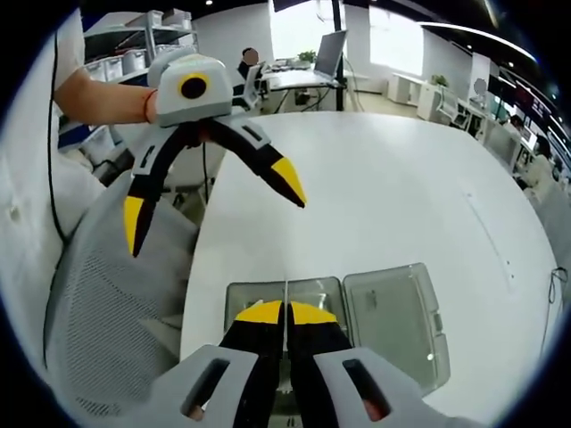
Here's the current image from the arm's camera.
Input: Compute the depth of the box @ 244,294 in camera coordinates. A rough figure will do.
Output: Estimated at 184 millimetres.
Input: Compute the depth of the spot at pixel 296,267 in camera coordinates. A rough figure will do.
Output: Estimated at 237 millimetres.
Input: Compute the depth of the spot at pixel 288,184 in camera coordinates. A rough figure will do.
Output: Estimated at 167 millimetres.
Input: Compute the depth of the spot at pixel 242,155 in camera coordinates. A rough figure will do.
Output: Estimated at 181 millimetres.
Input: Compute the depth of the spot at pixel 383,167 in camera coordinates. A rough figure will do.
Output: Estimated at 365 millimetres.
Input: Compute the depth of the spot at pixel 229,98 in camera coordinates. A rough figure will do.
Output: Estimated at 150 millimetres.
Input: Give me the depth of the spot at pixel 358,245. A rough figure will do.
Output: I'd say 249 millimetres.
